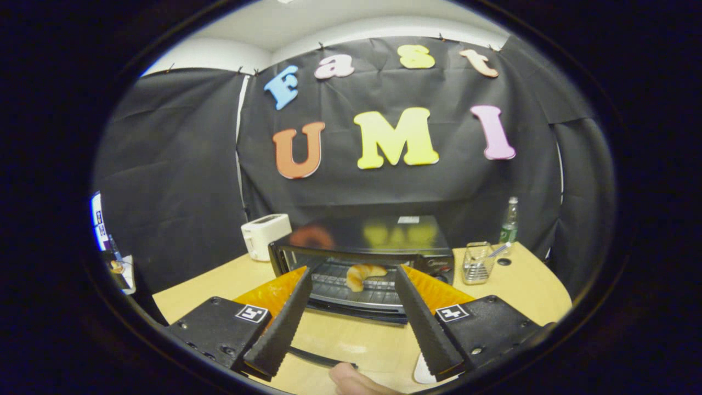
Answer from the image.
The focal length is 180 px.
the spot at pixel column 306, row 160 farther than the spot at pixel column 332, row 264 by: 40.7cm
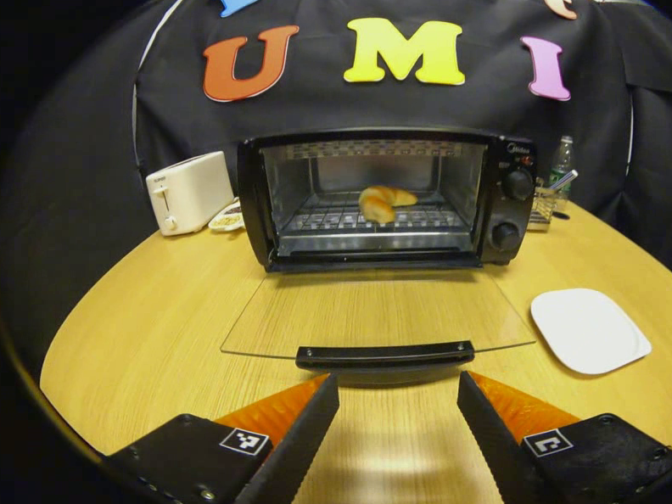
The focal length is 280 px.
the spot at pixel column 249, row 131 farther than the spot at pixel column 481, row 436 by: 59.0cm
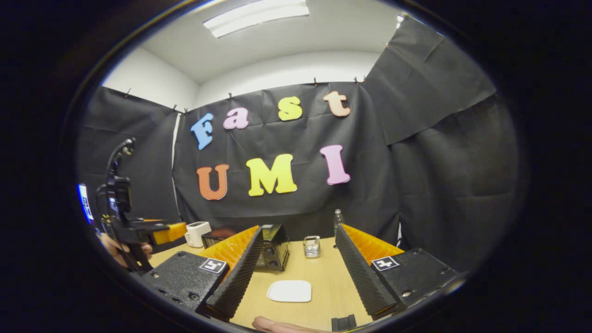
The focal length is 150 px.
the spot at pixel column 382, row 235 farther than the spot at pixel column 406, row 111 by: 12.7cm
